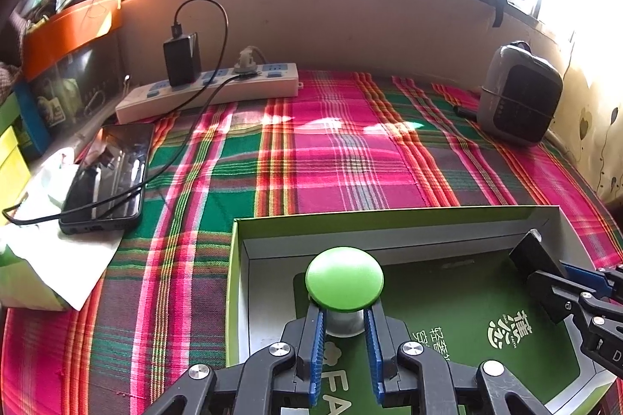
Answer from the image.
(1) If you push the box at (453, 283) toward the centre of the photo, on which side of it are you, left or right?
Solution: right
(2) The phone would vanish from the frame earliest under a pan in which direction, right or left?
Solution: right
(3) If the green disc were nudged slightly to the right from the camera's view, would the green disc and the phone end up further apart or closer together?
Solution: further apart
(4) If the image is covered over from the bottom upward, is the phone hidden before the green disc?
Solution: no
(5) The box at (453, 283) lands on which side, left or right, if the image is flipped top-to-bottom?
Solution: right
